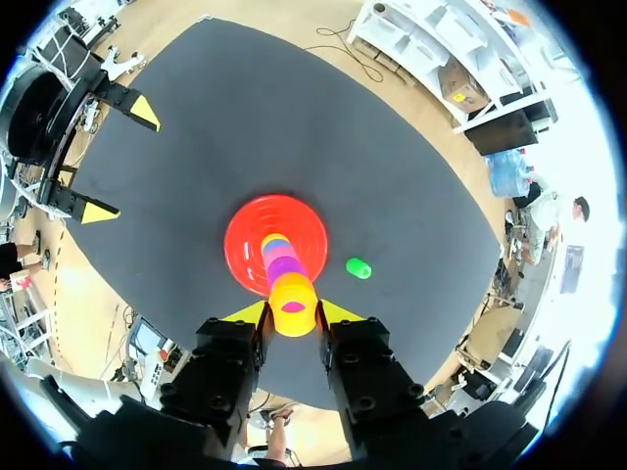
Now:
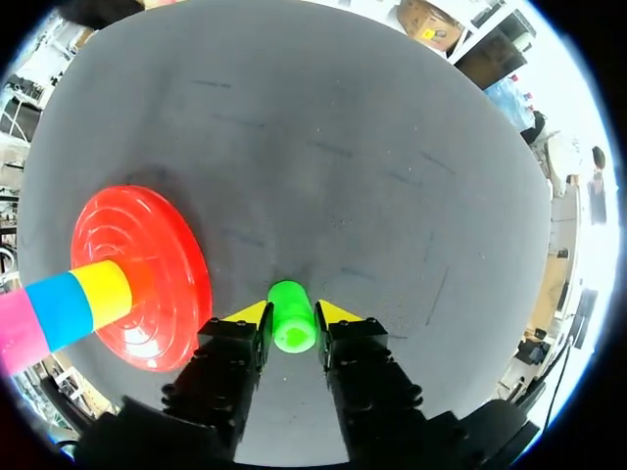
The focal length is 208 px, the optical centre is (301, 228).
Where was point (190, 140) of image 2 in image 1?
[332, 188]
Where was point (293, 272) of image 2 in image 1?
[360, 255]
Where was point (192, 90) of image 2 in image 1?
[334, 159]
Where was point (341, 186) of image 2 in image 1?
[384, 227]
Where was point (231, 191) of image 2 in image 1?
[346, 218]
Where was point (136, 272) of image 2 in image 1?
[300, 243]
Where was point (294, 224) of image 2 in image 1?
[365, 237]
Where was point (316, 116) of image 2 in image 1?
[383, 196]
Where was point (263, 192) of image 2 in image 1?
[358, 222]
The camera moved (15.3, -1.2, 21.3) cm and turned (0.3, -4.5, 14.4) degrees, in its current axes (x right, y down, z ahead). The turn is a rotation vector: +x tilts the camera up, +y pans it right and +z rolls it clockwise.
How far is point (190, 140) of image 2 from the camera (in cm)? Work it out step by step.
Same point in image 1: (332, 188)
Lens distortion: too large to triangulate
Estimated depth ~ 13.9 cm
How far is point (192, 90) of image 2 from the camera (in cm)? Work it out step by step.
Same point in image 1: (334, 159)
Lens distortion: too large to triangulate
Estimated depth ~ 13.7 cm
